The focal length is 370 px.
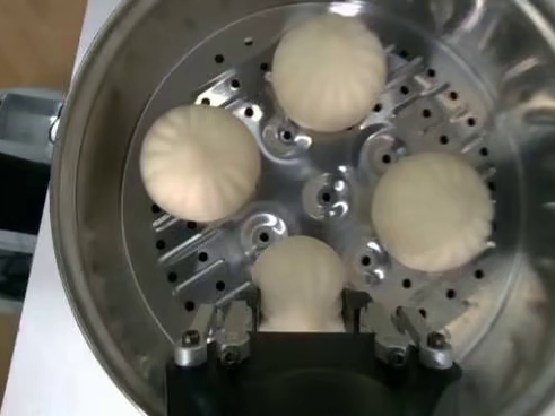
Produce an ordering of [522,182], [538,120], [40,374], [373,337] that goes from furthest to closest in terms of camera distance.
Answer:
[40,374] > [522,182] > [538,120] > [373,337]

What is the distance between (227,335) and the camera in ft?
0.505

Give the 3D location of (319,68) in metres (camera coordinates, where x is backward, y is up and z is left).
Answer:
(-0.223, 0.084, -0.025)

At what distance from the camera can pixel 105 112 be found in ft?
0.715

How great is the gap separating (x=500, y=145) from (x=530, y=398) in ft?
0.528

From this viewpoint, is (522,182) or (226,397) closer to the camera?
(226,397)

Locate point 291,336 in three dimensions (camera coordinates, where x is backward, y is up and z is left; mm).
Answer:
(-160, -56, -6)

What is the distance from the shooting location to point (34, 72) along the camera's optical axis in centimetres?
117.4

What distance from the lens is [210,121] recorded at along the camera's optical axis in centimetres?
21.8

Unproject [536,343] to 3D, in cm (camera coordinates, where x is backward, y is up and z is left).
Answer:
(-19.0, -7.1, -13.6)

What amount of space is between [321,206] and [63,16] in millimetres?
1327

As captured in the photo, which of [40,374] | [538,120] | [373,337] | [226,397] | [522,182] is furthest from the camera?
[40,374]

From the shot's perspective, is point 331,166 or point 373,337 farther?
point 331,166

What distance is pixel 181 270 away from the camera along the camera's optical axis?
0.841ft

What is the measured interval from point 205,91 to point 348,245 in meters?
0.150

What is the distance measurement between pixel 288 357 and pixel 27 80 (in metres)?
1.374

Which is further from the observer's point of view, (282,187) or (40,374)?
(40,374)

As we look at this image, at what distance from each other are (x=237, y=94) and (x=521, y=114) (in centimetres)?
18.8

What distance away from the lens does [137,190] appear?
0.841 ft

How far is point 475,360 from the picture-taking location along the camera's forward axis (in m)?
0.224

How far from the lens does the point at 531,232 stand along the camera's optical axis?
237 millimetres

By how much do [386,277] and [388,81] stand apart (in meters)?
0.138

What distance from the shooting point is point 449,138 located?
0.847 feet
